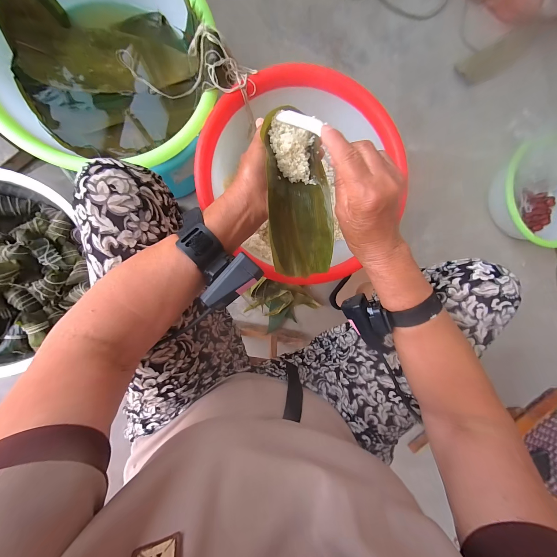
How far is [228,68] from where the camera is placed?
1.279 feet

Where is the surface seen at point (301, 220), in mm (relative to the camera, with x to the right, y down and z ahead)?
(29, -75, 299)

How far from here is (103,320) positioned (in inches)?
7.95

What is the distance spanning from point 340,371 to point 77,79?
27.01 inches

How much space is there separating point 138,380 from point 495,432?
1.298 ft

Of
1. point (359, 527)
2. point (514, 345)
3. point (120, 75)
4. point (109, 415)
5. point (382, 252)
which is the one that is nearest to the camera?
point (359, 527)

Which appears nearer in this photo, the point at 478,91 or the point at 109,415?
the point at 109,415

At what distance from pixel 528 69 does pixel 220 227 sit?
1.472 meters

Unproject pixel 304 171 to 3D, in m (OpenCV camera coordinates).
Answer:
(0.034, -0.140, 0.308)

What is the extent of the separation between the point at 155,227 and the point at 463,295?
0.393 meters

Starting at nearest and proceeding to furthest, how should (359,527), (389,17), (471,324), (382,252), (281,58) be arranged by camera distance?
(359,527)
(382,252)
(471,324)
(281,58)
(389,17)

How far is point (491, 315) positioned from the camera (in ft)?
0.977

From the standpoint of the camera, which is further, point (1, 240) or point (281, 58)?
point (281, 58)

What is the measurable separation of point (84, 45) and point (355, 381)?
76.6 centimetres

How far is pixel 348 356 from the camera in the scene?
0.395m

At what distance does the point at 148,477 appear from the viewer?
16.0cm

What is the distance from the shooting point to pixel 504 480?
0.662 ft

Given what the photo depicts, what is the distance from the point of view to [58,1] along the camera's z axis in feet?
1.359

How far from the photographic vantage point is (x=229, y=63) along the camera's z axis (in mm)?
387

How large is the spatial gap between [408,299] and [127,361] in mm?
295

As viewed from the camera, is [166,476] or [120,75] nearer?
[166,476]

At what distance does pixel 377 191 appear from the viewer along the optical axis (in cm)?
21.3

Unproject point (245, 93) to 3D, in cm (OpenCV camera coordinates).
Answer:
(-5.6, -31.0, 39.2)
